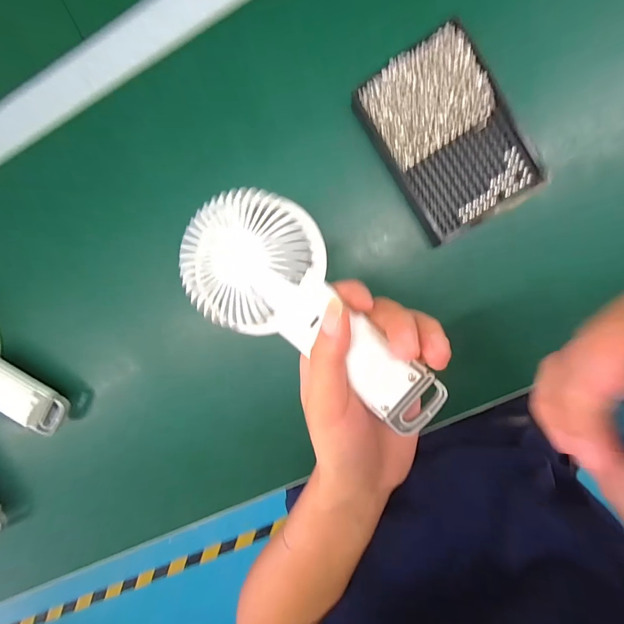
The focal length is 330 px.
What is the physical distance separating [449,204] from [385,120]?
81 mm

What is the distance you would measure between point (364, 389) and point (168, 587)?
1441mm

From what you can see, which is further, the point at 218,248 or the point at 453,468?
the point at 453,468

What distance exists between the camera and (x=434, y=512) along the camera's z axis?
315 millimetres

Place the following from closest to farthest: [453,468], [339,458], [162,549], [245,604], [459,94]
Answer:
[339,458]
[459,94]
[245,604]
[453,468]
[162,549]

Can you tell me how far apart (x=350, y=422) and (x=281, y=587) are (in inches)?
6.99

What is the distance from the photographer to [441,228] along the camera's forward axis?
0.27 m

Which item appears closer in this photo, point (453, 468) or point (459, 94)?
point (459, 94)

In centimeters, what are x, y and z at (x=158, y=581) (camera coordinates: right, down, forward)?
(-53.2, 93.5, 115.4)

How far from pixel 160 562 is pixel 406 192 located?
1415 mm

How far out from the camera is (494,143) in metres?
0.25

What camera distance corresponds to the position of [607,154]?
0.845ft

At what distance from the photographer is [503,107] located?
0.25 meters

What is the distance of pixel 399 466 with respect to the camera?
0.21m

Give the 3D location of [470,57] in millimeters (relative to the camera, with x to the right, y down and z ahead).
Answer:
(114, -184, 240)

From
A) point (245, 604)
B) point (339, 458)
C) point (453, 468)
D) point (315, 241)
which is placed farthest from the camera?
point (453, 468)

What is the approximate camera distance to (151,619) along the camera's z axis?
3.880 feet

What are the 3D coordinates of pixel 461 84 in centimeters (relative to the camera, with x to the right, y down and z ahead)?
(10.9, -16.7, 24.3)

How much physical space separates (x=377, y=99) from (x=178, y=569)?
1.48 metres

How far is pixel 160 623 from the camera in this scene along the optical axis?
3.875 feet

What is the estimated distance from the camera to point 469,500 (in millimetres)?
313

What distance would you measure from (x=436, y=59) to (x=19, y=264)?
49.7cm

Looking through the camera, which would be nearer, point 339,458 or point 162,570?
point 339,458
